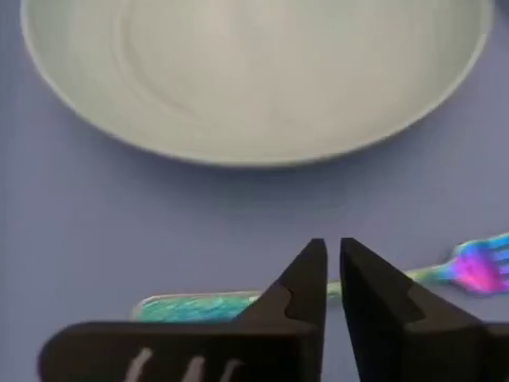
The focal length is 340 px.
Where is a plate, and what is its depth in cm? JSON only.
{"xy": [226, 83], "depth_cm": 19.1}
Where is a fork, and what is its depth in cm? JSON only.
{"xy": [490, 263], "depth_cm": 15.3}
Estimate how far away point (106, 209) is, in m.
0.161
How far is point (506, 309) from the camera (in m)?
0.148
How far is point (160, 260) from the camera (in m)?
0.153
